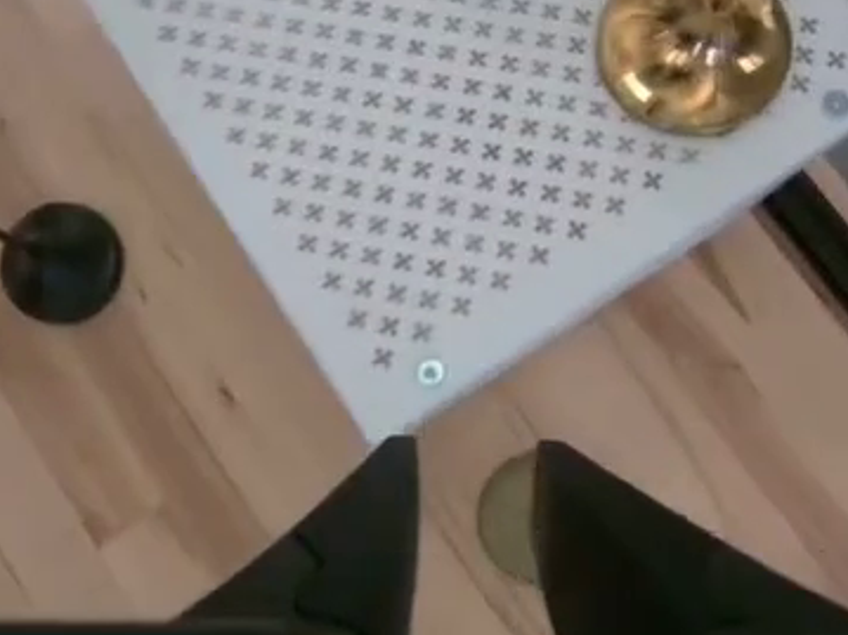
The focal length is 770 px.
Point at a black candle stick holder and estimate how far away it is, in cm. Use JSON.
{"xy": [60, 244], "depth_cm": 41.4}
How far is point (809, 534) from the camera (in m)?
0.40
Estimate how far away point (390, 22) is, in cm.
28.0
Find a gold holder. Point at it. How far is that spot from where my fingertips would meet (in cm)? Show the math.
Where the fingertips would meet: pixel (481, 467), depth ≈ 10.9 cm
Gold holder: pixel (695, 29), depth ≈ 25.7 cm
Forward = object depth - fingertip depth = 25.7 - 10.9 = 14.8 cm
Right of the fingertips ≈ 8.6 cm
Down from the fingertips ≈ -12.1 cm
Straight-line distance = √(forward² + right² + down²) = √(14.8² + 8.6² + (-12.1)²) = 21.0 cm
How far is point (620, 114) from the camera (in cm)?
27.1
